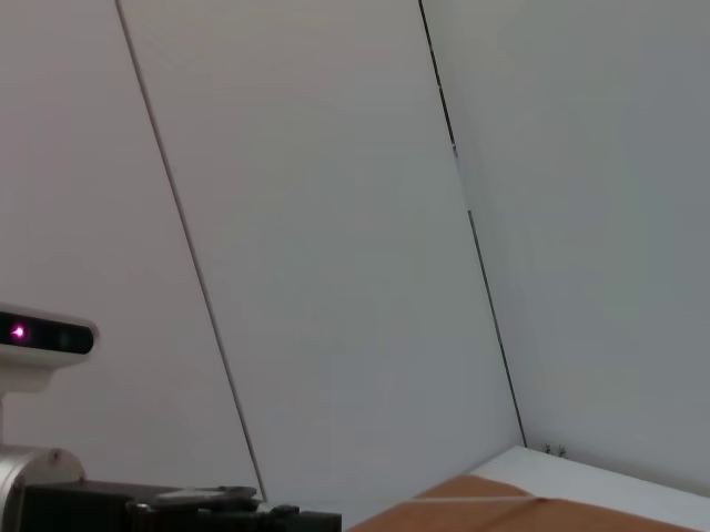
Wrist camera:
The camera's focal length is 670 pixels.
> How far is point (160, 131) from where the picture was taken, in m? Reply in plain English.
Point (160, 131) appears at a camera distance of 0.705 m.
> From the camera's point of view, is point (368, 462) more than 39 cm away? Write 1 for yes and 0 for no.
1
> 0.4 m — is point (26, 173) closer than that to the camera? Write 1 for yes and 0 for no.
0
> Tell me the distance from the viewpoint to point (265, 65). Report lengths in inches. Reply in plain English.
Seen from the camera, point (265, 65) lies at a depth of 30.3 in.
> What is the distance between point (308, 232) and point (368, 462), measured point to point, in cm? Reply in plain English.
Measured point to point, point (308, 232) and point (368, 462) are 29.9 cm apart.
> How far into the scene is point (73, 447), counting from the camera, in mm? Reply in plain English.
Seen from the camera, point (73, 447) lies at a depth of 655 mm.
